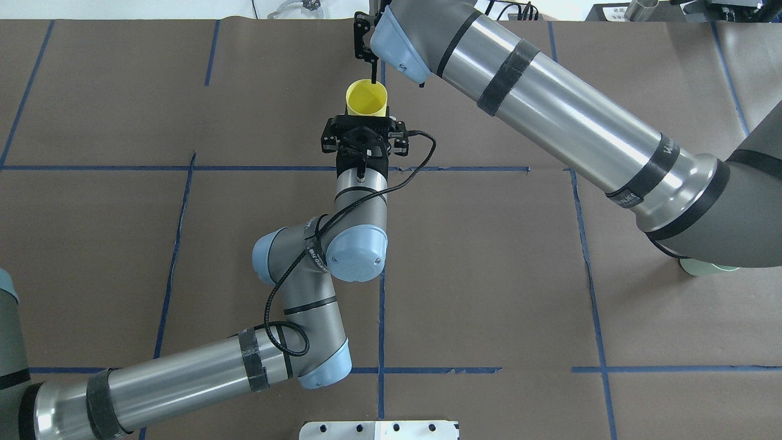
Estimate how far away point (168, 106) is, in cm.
94.4
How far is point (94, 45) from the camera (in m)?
1.010
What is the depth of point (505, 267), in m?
0.825
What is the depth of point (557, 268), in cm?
82.5
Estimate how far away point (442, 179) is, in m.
0.893
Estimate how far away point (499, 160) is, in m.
0.905
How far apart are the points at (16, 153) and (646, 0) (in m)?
1.498
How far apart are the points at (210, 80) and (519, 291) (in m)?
0.813
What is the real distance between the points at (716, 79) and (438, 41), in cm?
90.8
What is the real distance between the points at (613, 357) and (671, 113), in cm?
56.3
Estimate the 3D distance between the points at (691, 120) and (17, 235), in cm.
141.6
